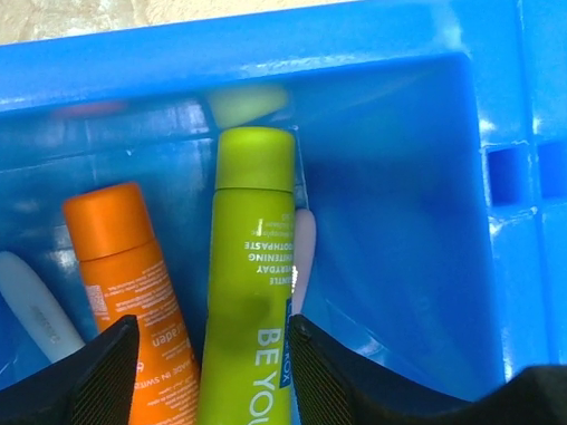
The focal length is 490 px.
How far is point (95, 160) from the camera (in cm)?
18.8
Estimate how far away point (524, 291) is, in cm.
9.4
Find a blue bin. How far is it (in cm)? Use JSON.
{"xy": [410, 63], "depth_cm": 9.1}
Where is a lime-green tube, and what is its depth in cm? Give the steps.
Position in the image: (248, 252)
Edge pixels: (208, 295), (290, 296)
Apparent size = √((290 - 208)² + (296 - 295)²) = 82 px
Actual size ≈ 2.9 cm
Distance from the camera = focal length × actual size / apparent size = 490 × 2.9 / 82 = 17.3 cm
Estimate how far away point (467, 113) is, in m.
0.09
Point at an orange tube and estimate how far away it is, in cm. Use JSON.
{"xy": [125, 263], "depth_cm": 16.5}
